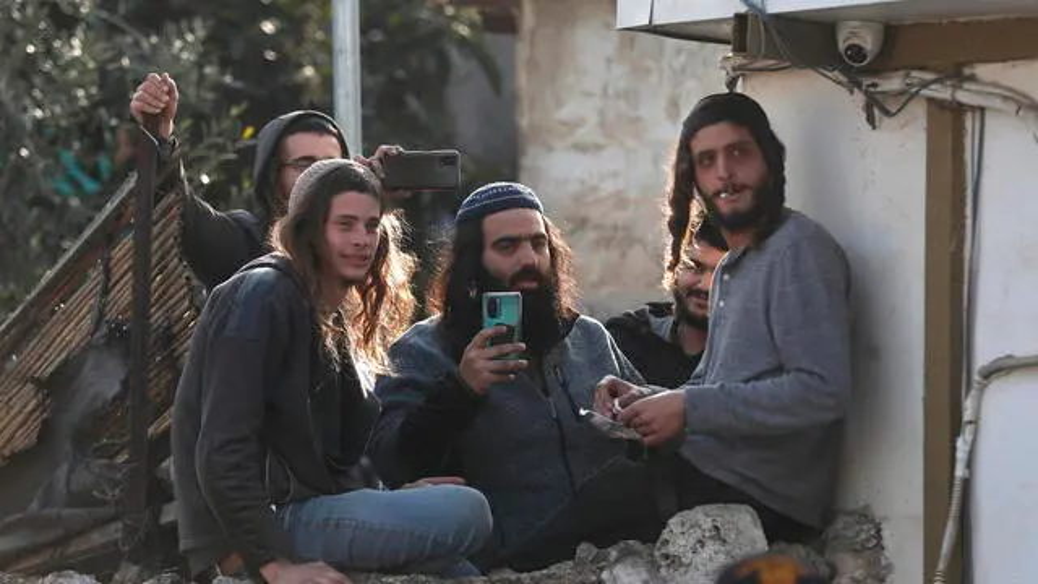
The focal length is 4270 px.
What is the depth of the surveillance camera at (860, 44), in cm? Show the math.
Edges: (835, 38), (885, 38)
Real size ≈ 11.7 cm
Apparent size = 885 - 835 = 50 px
Depth = focal length · real size / apparent size = 4270 · 11.7 / 50 = 999.2 cm
